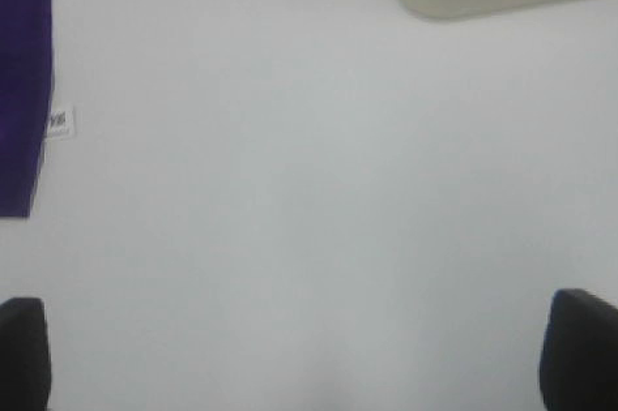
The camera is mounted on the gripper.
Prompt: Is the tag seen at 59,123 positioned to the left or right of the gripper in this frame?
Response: Going by the photo, left.

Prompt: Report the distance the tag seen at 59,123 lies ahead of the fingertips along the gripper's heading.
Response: Around 31.2 cm to go.

